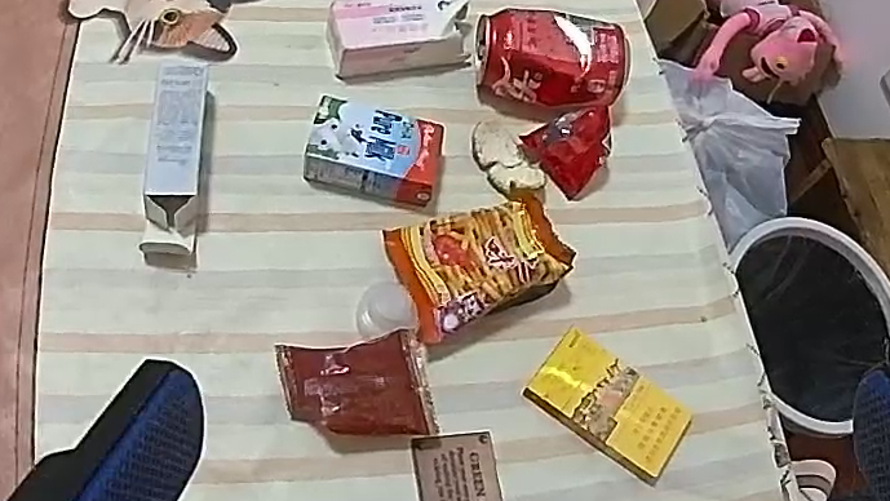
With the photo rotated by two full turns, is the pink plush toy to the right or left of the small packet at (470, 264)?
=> right
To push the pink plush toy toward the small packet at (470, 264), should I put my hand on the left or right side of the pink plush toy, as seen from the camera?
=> right
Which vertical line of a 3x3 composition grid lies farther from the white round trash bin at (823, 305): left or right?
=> left
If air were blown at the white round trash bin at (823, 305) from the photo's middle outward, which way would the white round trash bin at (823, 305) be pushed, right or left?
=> right
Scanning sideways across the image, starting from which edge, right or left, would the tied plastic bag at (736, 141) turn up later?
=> left
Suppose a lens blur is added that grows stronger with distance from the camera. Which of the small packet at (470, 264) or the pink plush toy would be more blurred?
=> the pink plush toy
